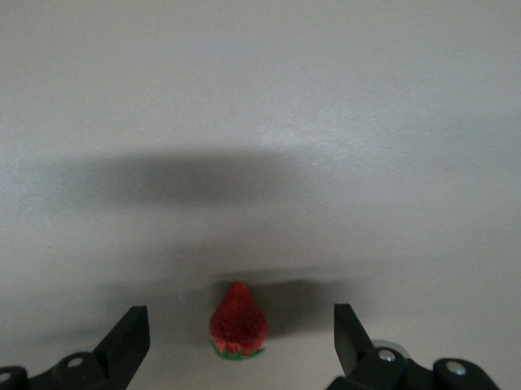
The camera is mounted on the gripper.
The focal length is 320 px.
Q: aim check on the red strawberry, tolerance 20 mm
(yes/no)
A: Yes.
